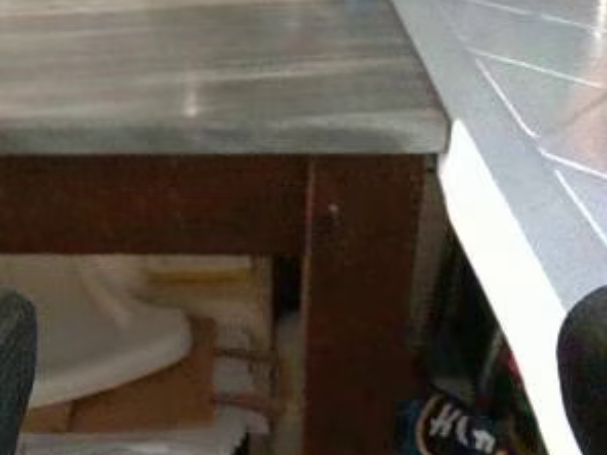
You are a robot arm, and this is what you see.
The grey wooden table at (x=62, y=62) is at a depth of 50 centimeters.
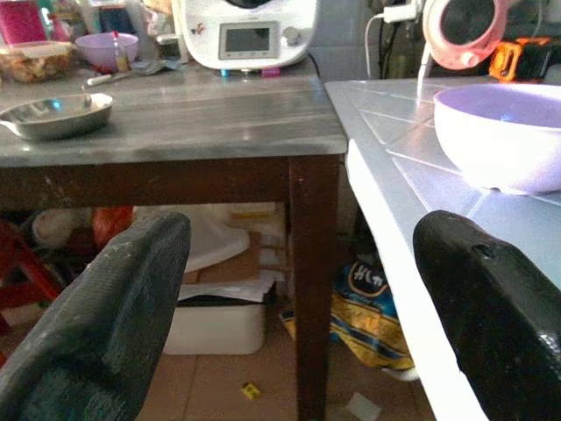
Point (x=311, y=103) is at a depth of 55 centimeters.
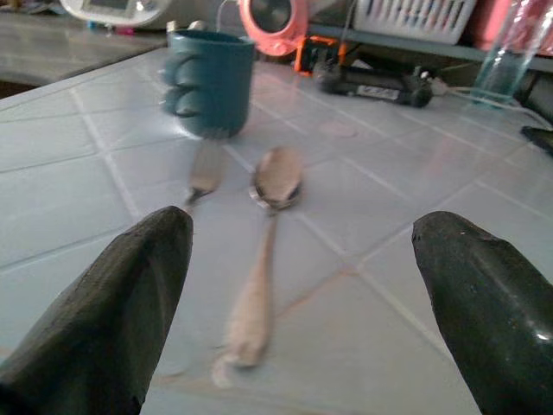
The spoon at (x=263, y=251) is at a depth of 22 centimeters.
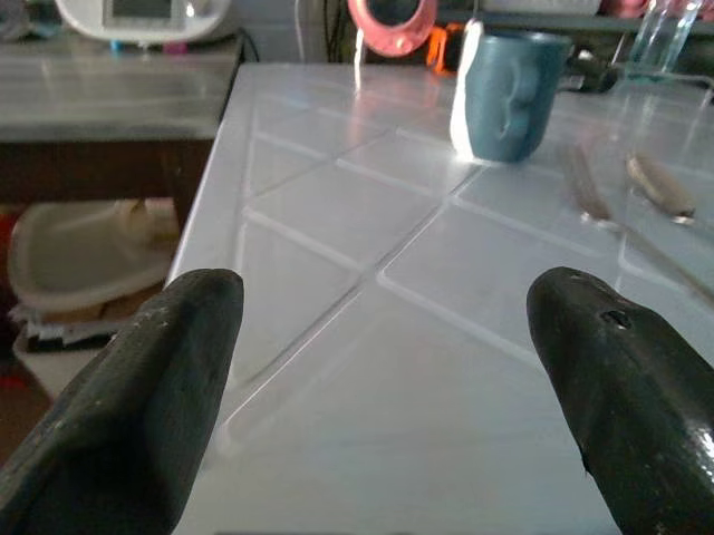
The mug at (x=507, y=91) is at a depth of 33 centimeters.
